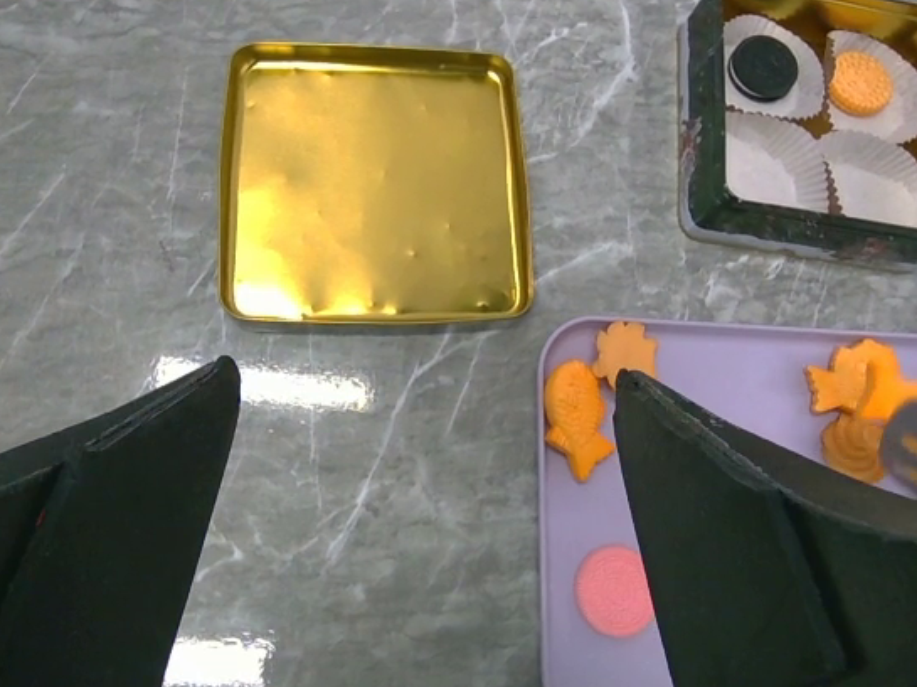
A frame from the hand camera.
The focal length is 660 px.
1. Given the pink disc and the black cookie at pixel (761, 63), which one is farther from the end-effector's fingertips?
The black cookie
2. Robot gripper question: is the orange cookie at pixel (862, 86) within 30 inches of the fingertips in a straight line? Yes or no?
Yes
